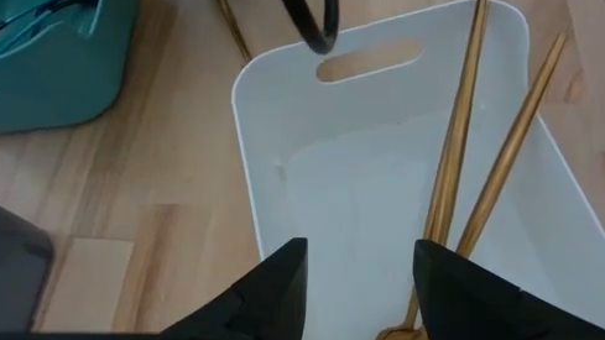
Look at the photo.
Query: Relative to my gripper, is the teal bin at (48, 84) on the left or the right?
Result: left
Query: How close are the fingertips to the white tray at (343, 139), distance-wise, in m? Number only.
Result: 0.155
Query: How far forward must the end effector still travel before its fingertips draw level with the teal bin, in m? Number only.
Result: 0.151
